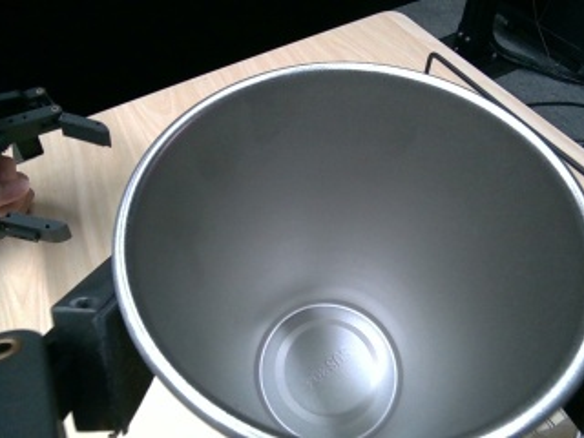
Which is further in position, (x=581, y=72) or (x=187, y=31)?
(x=581, y=72)

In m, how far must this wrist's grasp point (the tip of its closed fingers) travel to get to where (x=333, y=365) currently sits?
0.04

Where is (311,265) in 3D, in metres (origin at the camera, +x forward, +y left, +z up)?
(0.125, -0.006, -0.015)

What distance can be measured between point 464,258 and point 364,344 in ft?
0.15

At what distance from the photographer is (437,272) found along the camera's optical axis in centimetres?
10.2

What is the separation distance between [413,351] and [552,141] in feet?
1.25

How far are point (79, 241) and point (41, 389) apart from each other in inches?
14.14

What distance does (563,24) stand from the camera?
4.331ft

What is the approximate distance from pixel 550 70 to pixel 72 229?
5.221 feet

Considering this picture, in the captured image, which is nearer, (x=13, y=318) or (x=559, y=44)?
(x=13, y=318)

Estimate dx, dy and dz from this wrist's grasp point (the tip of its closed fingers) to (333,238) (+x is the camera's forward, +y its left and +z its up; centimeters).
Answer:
(0.7, -0.2, 0.1)

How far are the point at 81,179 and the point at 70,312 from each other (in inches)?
15.80

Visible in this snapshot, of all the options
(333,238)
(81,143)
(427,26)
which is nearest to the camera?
(333,238)

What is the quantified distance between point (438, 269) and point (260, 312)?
5.3 centimetres

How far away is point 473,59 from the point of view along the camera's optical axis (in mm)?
1411

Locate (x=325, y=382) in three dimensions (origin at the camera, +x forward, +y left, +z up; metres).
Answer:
(0.116, -0.010, -0.048)

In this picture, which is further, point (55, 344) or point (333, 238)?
point (333, 238)

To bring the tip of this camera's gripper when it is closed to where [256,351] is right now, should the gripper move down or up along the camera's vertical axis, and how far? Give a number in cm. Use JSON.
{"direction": "down", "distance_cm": 3.3}

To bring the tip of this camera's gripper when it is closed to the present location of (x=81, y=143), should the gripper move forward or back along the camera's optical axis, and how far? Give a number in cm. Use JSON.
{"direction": "forward", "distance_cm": 33.4}

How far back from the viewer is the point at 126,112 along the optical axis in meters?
0.47

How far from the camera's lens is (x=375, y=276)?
123mm

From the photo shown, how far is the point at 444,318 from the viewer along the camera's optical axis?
0.325 ft

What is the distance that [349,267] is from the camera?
0.12 meters

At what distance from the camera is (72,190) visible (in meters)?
0.41

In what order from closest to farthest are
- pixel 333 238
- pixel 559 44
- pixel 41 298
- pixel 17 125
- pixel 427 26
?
1. pixel 333 238
2. pixel 17 125
3. pixel 41 298
4. pixel 559 44
5. pixel 427 26

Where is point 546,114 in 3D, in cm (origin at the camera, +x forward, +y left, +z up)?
(129.4, -84.6, 34.9)

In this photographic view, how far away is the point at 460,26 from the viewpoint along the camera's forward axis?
136.3 cm
